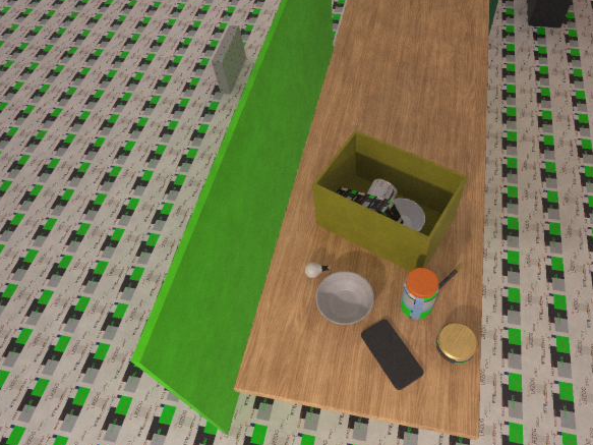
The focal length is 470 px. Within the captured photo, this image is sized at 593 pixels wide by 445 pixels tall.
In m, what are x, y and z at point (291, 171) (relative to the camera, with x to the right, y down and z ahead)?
(-0.020, -0.216, 2.025)

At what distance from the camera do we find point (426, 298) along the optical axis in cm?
98.5

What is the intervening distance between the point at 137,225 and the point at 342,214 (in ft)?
4.37

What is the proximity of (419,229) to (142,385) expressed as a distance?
120.9 cm

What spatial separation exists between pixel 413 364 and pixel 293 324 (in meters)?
0.28

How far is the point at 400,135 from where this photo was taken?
139.0cm

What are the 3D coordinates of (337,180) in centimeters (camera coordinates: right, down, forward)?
(10.5, -10.7, 121.6)

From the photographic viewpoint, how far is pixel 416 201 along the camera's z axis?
124.8 centimetres

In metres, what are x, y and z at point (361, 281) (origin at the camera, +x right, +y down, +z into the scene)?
(0.154, 0.139, 1.109)

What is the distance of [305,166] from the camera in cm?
136.1

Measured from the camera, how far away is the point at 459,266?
1.14 meters

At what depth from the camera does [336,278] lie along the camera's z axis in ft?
3.69

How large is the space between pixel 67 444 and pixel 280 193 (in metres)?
1.16

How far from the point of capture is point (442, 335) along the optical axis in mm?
1014

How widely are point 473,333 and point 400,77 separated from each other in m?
0.88

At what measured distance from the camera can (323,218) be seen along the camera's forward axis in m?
1.20

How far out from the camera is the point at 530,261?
6.158 feet

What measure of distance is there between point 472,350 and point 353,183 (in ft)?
1.77
